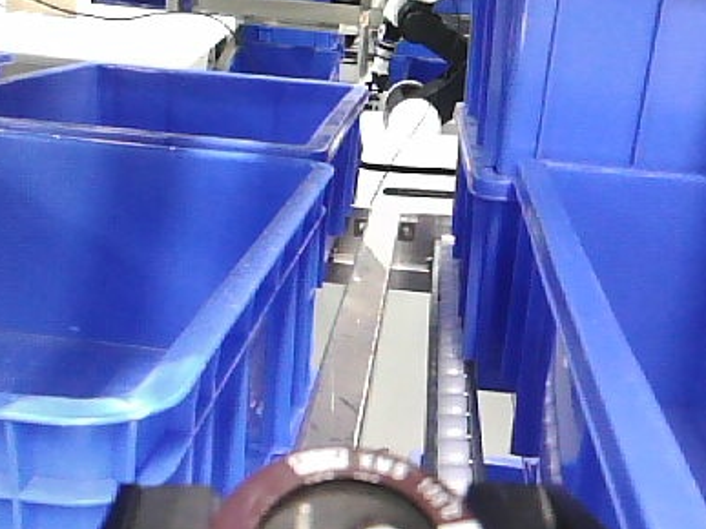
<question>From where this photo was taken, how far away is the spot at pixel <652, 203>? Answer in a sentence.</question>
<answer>The distance between the lens and the spot at pixel <652, 203> is 60.9 cm.</answer>
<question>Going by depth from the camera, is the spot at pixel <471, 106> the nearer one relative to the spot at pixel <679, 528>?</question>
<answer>Nope.</answer>
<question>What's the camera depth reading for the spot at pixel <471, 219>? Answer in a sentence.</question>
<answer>The camera sees the spot at pixel <471, 219> at a depth of 71.0 cm.</answer>
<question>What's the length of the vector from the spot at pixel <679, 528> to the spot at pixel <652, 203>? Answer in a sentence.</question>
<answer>Taking depth into account, the spot at pixel <679, 528> and the spot at pixel <652, 203> are 43.4 cm apart.</answer>
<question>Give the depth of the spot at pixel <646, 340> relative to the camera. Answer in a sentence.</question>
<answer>The spot at pixel <646, 340> has a depth from the camera of 62.3 cm.</answer>
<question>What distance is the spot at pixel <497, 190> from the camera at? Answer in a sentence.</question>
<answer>Relative to the camera, the spot at pixel <497, 190> sits at a depth of 62.7 cm.</answer>
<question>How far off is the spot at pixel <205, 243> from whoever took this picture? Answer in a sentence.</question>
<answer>From the look of it, the spot at pixel <205, 243> is 64.4 cm from the camera.</answer>
